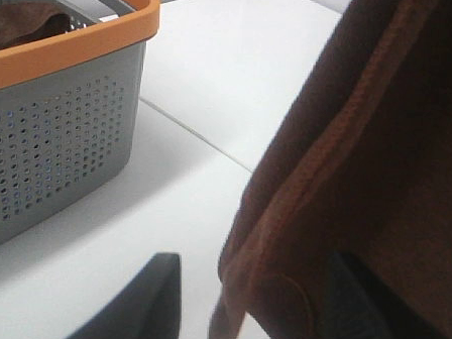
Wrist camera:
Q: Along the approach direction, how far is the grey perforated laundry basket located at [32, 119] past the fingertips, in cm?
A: 28.4 centimeters.
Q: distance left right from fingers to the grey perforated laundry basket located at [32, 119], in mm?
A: Left by 167 millimeters.
